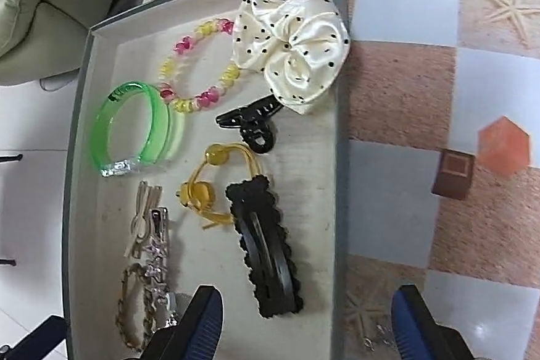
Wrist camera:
Question: Picture a shutter sliding up over the image from the bottom. Which gets covered first: the dotted cream scrunchie or the black scalloped clip?
Answer: the black scalloped clip

Question: Scanning this image right to left, as in Arabic, would you reach the shallow grey tray at <78, 173> before or after the centre?
Answer: after

